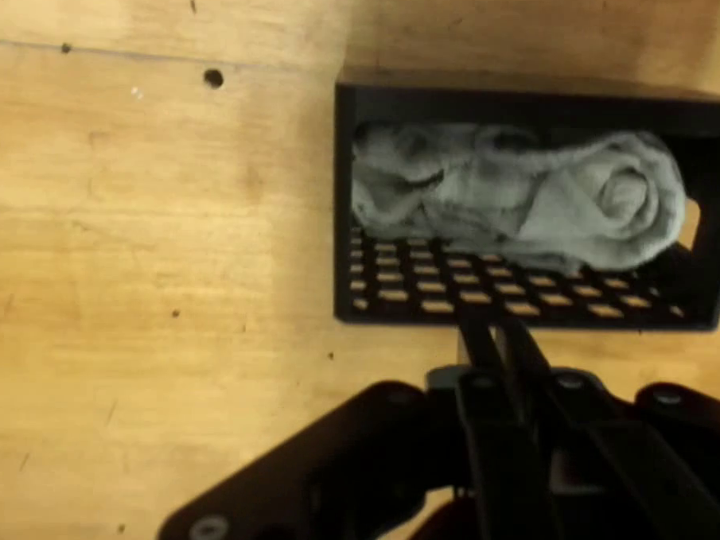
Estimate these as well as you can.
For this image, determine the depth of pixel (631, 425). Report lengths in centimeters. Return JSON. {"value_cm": 10.1}
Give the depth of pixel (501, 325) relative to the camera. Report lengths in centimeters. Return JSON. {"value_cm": 16.8}
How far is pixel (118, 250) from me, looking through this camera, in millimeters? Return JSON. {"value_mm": 327}
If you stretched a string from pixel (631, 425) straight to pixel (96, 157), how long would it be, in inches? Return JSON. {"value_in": 11.4}
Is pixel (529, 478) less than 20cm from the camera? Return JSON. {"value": true}
